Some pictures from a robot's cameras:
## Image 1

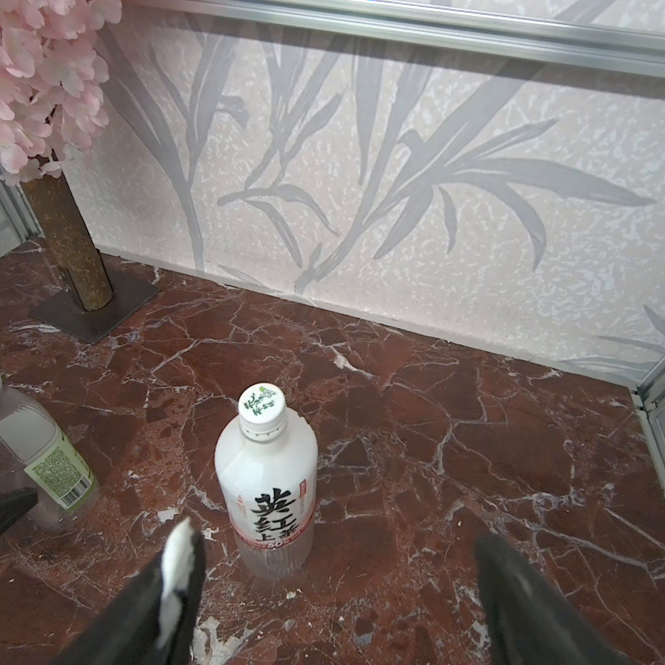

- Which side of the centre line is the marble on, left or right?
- right
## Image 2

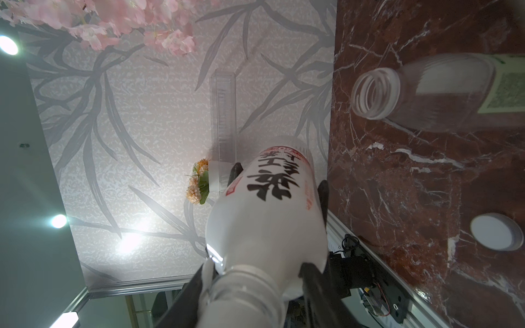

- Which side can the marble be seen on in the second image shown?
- right
